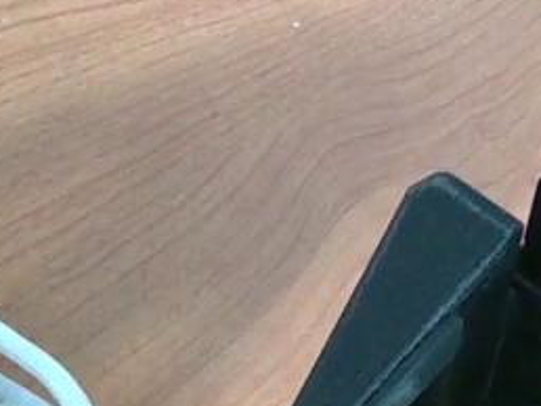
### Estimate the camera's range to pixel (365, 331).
Seen from the camera, pixel (365, 331) lies at a depth of 11.6 centimeters.

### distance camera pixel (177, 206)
From where the picture was taken, pixel (177, 206) is about 26.2 centimeters away.

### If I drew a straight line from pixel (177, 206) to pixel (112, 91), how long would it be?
Measured point to point, pixel (177, 206) and pixel (112, 91) are 4.1 centimeters apart.

